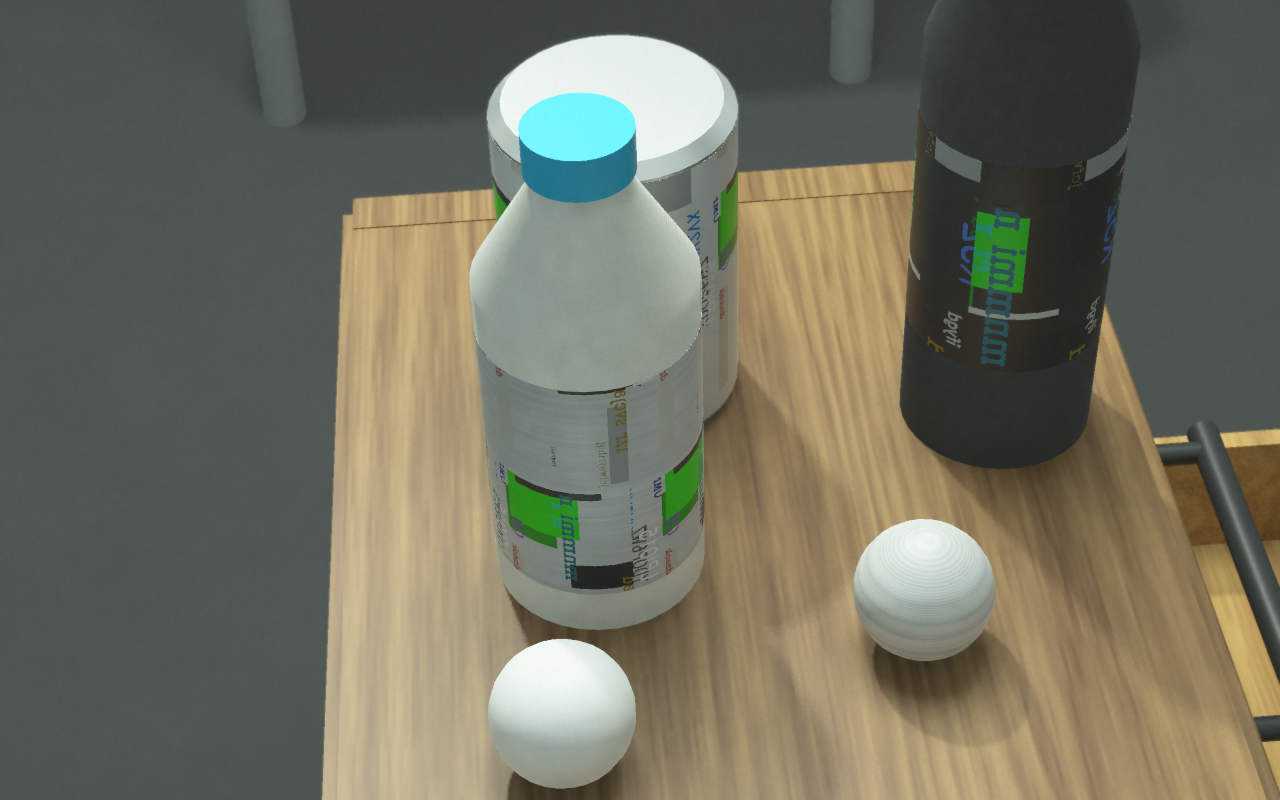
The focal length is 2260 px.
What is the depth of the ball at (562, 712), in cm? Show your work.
Actual span ≈ 3.9 cm
Opposite edges: (562, 639), (562, 787)
Span in pixels = 787 − 639 = 148 px
Depth = focal length × actual span / span in pixels = 2260 × 3.9 / 148 = 59.6 cm
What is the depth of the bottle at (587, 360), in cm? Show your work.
Actual span ≈ 6.1 cm
Opposite edges: (477, 364), (702, 357)
Span in pixels = √((702 − 477)² + (364 − 357)²) = 225 px
Depth = focal length × actual span / span in pixels = 2260 × 6.1 / 225 = 61.3 cm
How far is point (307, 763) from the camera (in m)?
1.098
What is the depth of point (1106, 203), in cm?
64.4
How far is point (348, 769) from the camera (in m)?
0.621
